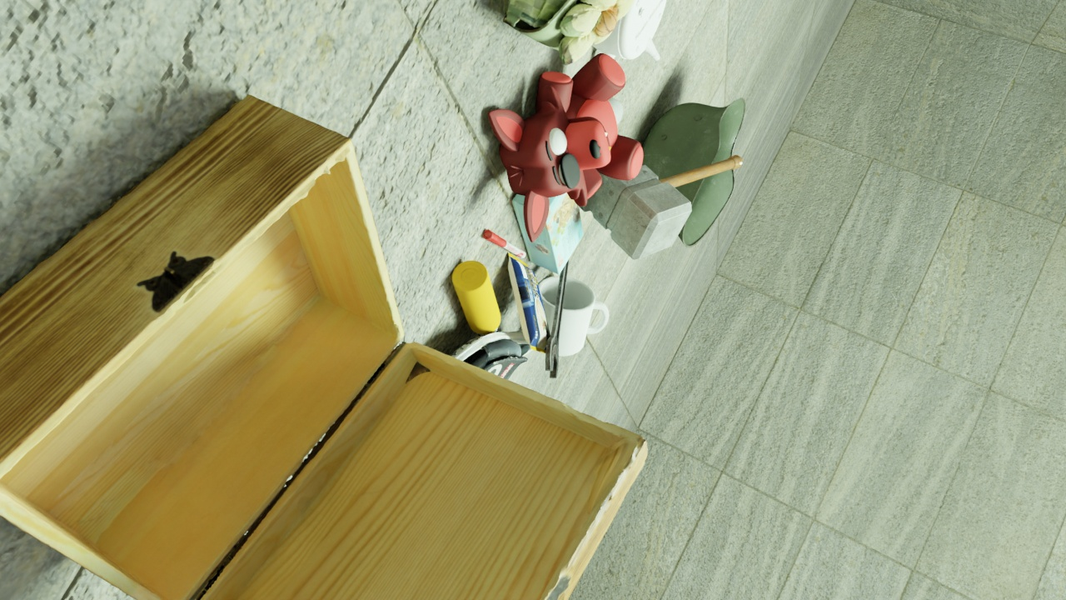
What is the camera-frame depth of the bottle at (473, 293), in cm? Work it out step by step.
Edge pixels: (464, 261), (488, 333)
Actual size across the view ≈ 9.5 cm
Size in the image = √((488 - 464)² + (333 - 261)²) = 76 px
Focal length ≈ 760 px
Depth = focal length × actual size / size in the image = 760 × 9.5 / 76 = 95.0 cm
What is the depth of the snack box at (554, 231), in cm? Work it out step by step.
Edge pixels: (556, 196), (556, 274)
Actual size across the view ≈ 10.5 cm
Size in the image = 274 - 196 = 78 px
Depth = focal length × actual size / size in the image = 760 × 10.5 / 78 = 102.3 cm
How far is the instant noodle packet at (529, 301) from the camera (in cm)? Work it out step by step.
Edge pixels: (518, 258), (539, 350)
Actual size across the view ≈ 12.9 cm
Size in the image = √((539 - 518)² + (350 - 258)²) = 94 px
Depth = focal length × actual size / size in the image = 760 × 12.9 / 94 = 104.3 cm
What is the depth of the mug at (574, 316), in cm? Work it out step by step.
Edge pixels: (553, 276), (576, 354)
Actual size across the view ≈ 12.7 cm
Size in the image = √((576 - 553)² + (354 - 276)²) = 81 px
Depth = focal length × actual size / size in the image = 760 × 12.7 / 81 = 119.2 cm
